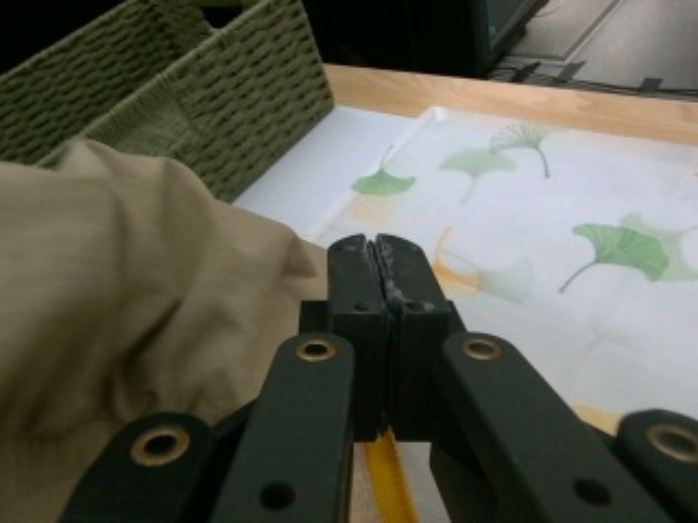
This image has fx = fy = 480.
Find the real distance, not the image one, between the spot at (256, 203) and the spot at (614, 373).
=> 11.3 in
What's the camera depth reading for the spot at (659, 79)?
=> 55.6 in
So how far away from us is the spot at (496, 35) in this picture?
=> 65.2 in
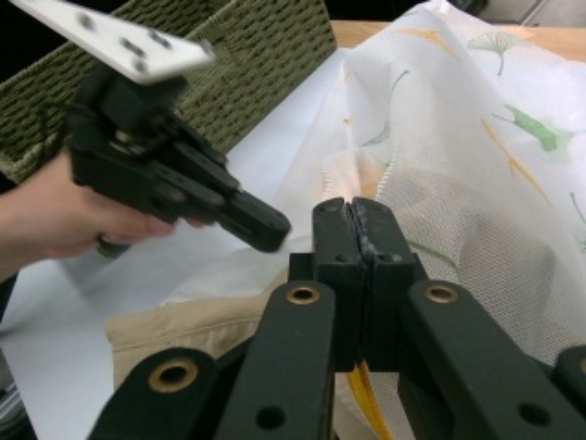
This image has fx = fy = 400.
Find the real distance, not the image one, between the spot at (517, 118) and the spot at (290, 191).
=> 8.0 in
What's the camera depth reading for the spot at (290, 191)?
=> 14.2 in
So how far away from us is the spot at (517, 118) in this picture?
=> 12.4 in
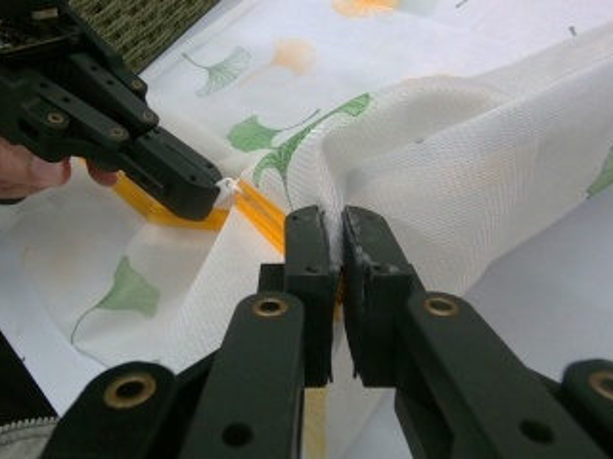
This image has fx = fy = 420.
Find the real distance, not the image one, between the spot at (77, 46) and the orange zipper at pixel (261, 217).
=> 4.8 in
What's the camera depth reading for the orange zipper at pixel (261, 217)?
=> 6.3 in
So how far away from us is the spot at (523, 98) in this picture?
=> 5.4 in
